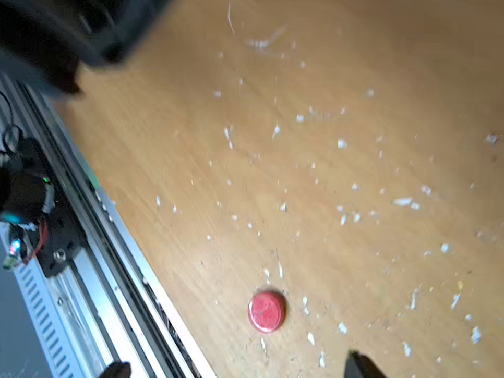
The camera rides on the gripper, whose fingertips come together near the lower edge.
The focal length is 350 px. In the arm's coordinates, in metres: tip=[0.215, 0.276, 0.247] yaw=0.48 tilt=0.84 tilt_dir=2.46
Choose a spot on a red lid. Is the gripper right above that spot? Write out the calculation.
Red lid: at (266, 309)
Where the gripper would land: (341, 318)
Error right in the picture ≈ -0.065 m
Error up in the picture ≈ 0.005 m
Picture right, in the arm's axes = (cos(yaw), sin(yaw)) = (cos(0.48), sin(0.48)) = (0.887, 0.462)
Picture up, in the arm's axes = (-sin(yaw), cos(yaw)) = (-0.462, 0.887)
Move = error right · picture right + error up · picture up = -0.065 · (0.887, 0.462) + 0.005 · (-0.462, 0.887) = (-0.060, -0.026) m
Goal = tip + move = (0.215, 0.276) + (-0.060, -0.026) = (0.155, 0.250) m
Length of the move = √((-0.060)² + (-0.026)²) = 0.065 m
Lined up (within 0.02 m)? 0.065 ≥ 0.02, so no
